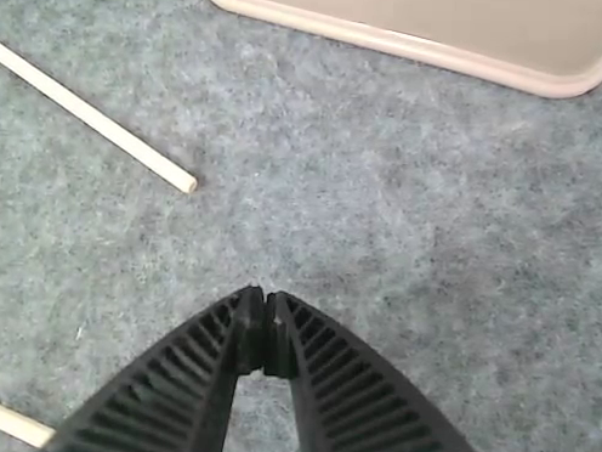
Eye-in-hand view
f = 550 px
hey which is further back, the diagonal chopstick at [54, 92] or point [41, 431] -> diagonal chopstick at [54, 92]
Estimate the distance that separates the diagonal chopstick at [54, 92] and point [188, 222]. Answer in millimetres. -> 71
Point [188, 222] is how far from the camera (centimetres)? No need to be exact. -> 17
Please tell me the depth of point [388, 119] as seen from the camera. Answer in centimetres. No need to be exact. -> 18
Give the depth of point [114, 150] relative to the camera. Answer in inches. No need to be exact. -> 7
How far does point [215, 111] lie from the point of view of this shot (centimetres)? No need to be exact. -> 19
